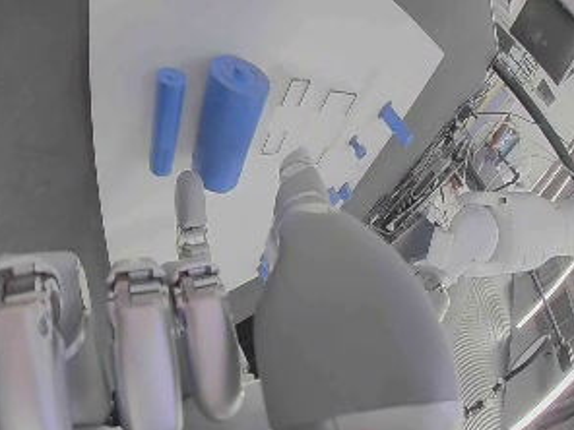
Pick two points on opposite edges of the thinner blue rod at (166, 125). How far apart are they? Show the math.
True span ≈ 5.1 cm
Edge pixels: (163, 175), (171, 69)
Span in pixels = sqrt((171 - 163)^2 + (175 - 69)^2) = 106 px
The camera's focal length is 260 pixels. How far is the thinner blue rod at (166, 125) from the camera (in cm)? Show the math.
Depth = focal length * true span / span in pixels = 260 * 5.1 / 106 = 12.5 cm
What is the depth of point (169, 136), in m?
0.129
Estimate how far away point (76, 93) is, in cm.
10.3
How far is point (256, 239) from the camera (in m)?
0.328
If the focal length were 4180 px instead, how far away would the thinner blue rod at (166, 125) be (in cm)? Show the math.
Depth = focal length * true span / span in pixels = 4180 * 5.1 / 106 = 201.1 cm
